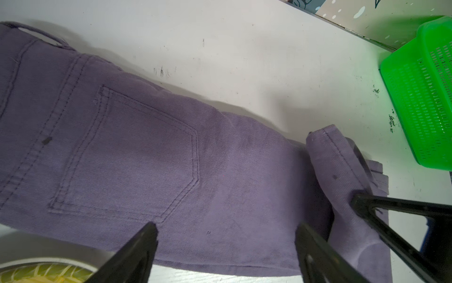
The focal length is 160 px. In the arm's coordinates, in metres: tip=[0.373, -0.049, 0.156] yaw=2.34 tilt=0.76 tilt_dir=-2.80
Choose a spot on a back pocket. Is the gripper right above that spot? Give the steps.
Back pocket: pixel (137, 159)
Where the gripper would land: (191, 200)
Offset right in the picture ≈ -0.066 m
Offset up in the picture ≈ 0.046 m
Picture right, in the arm's axes = (cos(yaw), sin(yaw)) = (cos(2.34), sin(2.34)) = (-0.696, 0.718)
Picture up, in the arm's axes = (-sin(yaw), cos(yaw)) = (-0.718, -0.696)
Move = offset right × picture right + offset up × picture up = -0.066 × (-0.696, 0.718) + 0.046 × (-0.718, -0.696) = (0.013, -0.079) m
Target = tip + move = (0.373, -0.049) + (0.013, -0.079) = (0.386, -0.128) m
Distance to move = √(0.013² + (-0.079)²) = 0.080 m
Lined up (within 0.02 m)? 0.080 ≥ 0.02, so no
